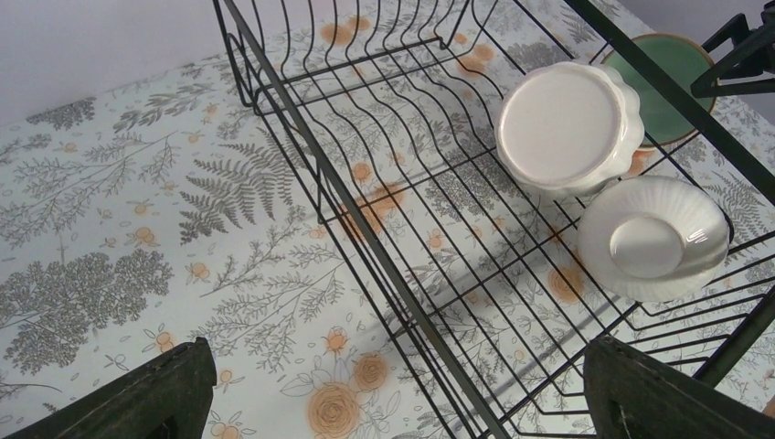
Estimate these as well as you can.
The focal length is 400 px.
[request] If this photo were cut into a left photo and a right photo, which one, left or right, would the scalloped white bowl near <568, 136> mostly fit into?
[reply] Right
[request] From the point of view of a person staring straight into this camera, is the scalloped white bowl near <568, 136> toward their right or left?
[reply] Left
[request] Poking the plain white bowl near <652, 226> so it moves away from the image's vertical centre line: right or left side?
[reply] Left
